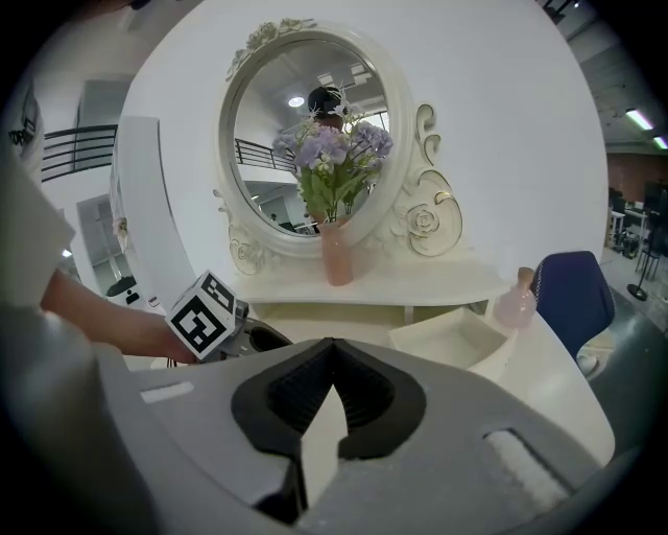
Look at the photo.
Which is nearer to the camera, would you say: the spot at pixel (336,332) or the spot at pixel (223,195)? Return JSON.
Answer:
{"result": "spot at pixel (336,332)"}
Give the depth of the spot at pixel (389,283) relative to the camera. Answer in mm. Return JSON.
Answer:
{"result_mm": 288}
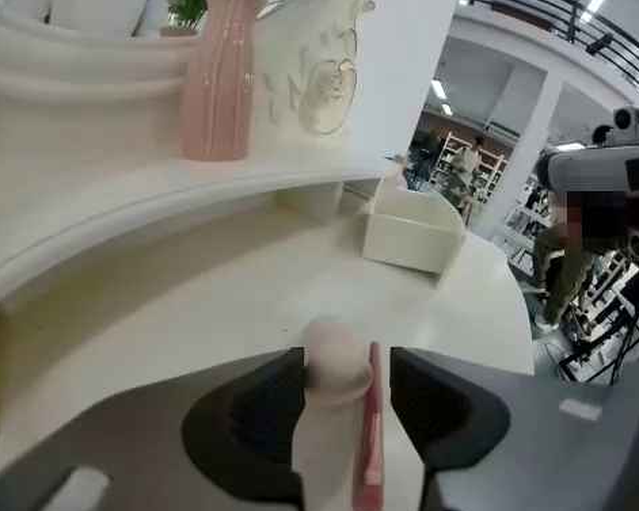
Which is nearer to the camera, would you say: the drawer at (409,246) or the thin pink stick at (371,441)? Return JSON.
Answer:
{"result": "thin pink stick"}
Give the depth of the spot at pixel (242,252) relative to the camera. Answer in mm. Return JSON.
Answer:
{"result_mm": 203}
